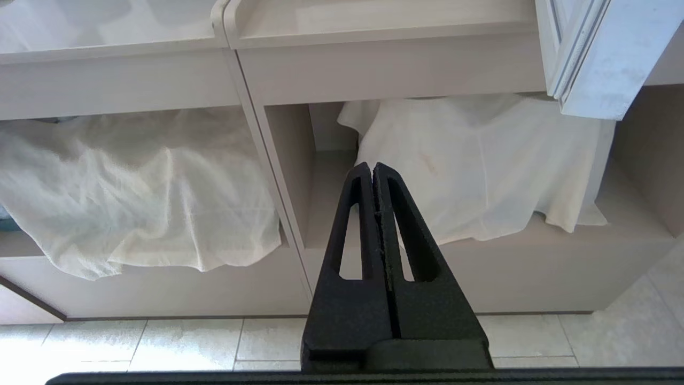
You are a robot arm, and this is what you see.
Say whether the spot at pixel (445, 17) sits closer to the lens than the spot at pixel (582, 201) does.
Answer: Yes.
Okay, how far behind the spot at pixel (80, 40) does the spot at pixel (468, 173) sit?
Answer: Looks like 0.256 m.
What distance is the spot at pixel (155, 82) from the camera at?
Answer: I'd say 0.482 m.
I'm wondering how far the spot at pixel (155, 82) is from the spot at pixel (126, 110).
Answer: I'd say 0.085 m.
Give the depth of the spot at pixel (343, 162) relative to the camera.
Answer: I'd estimate 0.971 m.
From the spot at pixel (445, 17), how far is the spot at pixel (468, 173)?
Answer: Around 0.360 m, point to point.
